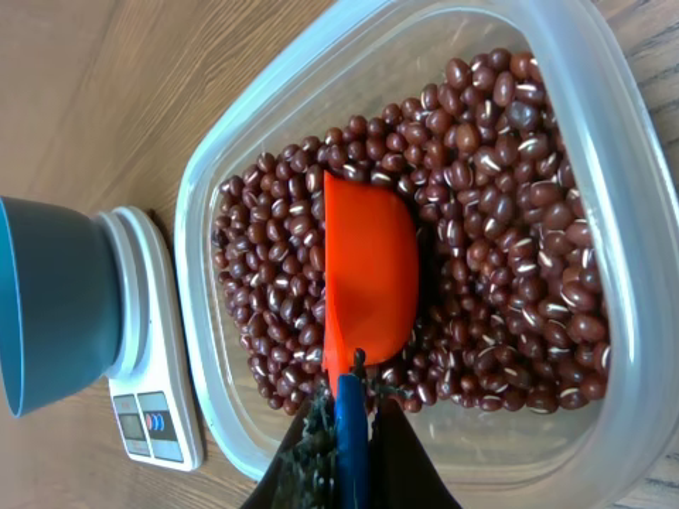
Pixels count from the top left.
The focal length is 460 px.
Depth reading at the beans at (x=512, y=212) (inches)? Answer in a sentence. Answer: The distance from the camera to the beans at (x=512, y=212) comes out to 4.5 inches.
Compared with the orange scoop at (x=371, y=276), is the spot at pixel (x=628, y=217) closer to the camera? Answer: yes
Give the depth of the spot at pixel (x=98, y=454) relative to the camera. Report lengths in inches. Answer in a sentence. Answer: In camera coordinates, the spot at pixel (x=98, y=454) has a depth of 23.1 inches.
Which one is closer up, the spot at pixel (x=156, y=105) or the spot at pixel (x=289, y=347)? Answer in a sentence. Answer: From the camera's viewpoint, the closer of the spot at pixel (x=156, y=105) and the spot at pixel (x=289, y=347) is the spot at pixel (x=289, y=347).
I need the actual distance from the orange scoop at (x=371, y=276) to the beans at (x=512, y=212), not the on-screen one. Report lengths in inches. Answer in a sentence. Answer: As the crow flies, the orange scoop at (x=371, y=276) to the beans at (x=512, y=212) is 1.6 inches.
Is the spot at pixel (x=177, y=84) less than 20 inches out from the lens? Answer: yes
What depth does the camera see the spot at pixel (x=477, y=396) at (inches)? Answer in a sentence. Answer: In camera coordinates, the spot at pixel (x=477, y=396) has a depth of 5.1 inches.
